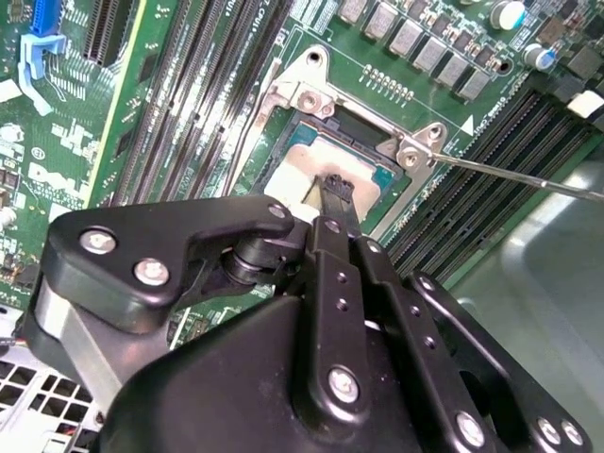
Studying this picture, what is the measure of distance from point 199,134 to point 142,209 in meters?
0.070

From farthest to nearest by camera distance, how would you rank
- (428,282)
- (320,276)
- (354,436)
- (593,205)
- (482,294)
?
(482,294)
(593,205)
(428,282)
(320,276)
(354,436)

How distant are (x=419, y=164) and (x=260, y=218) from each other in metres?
0.079

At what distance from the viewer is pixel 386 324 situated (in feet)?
0.306

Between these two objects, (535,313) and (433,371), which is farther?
(535,313)

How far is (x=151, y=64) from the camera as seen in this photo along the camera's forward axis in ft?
0.406

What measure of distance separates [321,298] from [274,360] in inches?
0.75

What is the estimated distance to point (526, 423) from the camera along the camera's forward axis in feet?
0.260

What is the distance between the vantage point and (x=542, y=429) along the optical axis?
79 millimetres

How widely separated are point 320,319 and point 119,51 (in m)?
0.118

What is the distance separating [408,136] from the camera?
0.147 metres

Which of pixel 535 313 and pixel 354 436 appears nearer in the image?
pixel 354 436

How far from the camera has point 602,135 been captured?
149 mm

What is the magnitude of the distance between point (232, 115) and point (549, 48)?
11.8 centimetres

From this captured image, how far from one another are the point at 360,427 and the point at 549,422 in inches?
2.09

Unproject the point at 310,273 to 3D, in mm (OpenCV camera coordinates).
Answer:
(2, 12, 96)

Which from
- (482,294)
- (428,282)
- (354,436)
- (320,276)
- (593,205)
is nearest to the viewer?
(354,436)

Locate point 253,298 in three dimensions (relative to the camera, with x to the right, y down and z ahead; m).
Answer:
(-0.026, 0.040, 0.200)

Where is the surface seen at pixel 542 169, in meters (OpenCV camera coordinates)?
(0.101, -0.023, 0.155)

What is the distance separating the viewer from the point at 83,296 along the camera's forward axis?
6.6cm

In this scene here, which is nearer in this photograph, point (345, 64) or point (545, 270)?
point (345, 64)

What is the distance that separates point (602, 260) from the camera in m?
0.140

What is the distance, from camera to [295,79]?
137mm
